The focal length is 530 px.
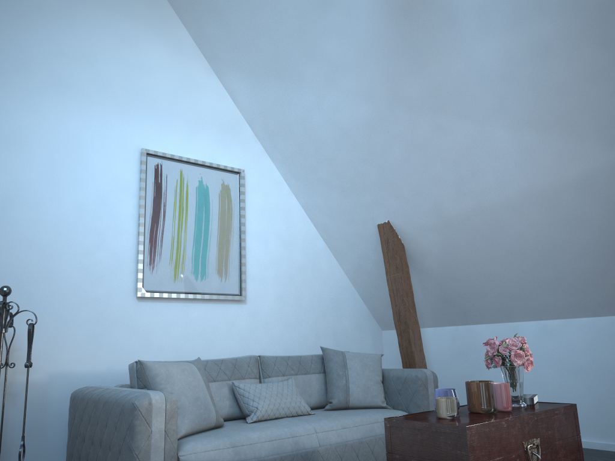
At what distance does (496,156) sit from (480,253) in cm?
90

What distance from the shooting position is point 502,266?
4.25m

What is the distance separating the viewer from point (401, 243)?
472cm

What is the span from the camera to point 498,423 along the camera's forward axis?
7.10 ft

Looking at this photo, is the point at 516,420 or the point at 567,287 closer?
the point at 516,420

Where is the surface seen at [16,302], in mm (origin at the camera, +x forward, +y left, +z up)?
(3516, 1921, -474)

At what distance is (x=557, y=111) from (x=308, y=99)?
1.94 m

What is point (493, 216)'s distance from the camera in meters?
4.03

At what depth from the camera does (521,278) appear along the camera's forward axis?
4210 mm

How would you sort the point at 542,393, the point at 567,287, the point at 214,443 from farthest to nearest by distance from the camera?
the point at 542,393 → the point at 567,287 → the point at 214,443

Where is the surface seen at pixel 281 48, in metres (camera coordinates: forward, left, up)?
(4.29, 0.21, 1.46)

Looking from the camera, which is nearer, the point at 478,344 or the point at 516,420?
the point at 516,420

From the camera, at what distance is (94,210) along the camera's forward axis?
13.0 ft

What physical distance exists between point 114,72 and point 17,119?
2.86ft

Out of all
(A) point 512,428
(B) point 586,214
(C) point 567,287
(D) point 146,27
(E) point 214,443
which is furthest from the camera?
(D) point 146,27

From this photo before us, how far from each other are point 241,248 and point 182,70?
65.1 inches

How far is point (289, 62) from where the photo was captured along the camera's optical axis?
4.32 meters

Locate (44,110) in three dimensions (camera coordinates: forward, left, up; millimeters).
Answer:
(3865, 1911, 869)

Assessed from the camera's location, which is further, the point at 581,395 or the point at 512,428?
the point at 581,395

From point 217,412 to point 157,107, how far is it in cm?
256

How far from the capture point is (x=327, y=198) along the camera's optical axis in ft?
16.3

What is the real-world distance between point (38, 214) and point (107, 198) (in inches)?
19.7

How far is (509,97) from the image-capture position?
3.44 m
